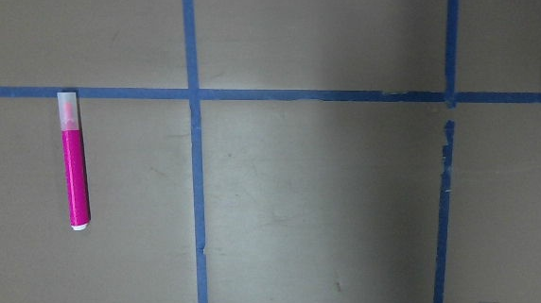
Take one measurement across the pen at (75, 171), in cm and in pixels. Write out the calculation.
Physical size ≈ 13.3 cm
Opposite edges: (67, 93), (81, 230)
Apparent size = √((81 - 67)² + (230 - 93)²) = 138 px
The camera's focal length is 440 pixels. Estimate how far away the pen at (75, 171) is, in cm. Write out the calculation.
Distance from the camera = focal length · physical size / apparent size = 440 · 13.3 / 138 = 42.4 cm
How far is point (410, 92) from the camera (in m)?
0.413
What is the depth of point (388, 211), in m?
0.437
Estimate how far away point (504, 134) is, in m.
0.421
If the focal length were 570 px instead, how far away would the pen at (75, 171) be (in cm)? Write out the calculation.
Distance from the camera = focal length · physical size / apparent size = 570 · 13.3 / 138 = 54.9 cm
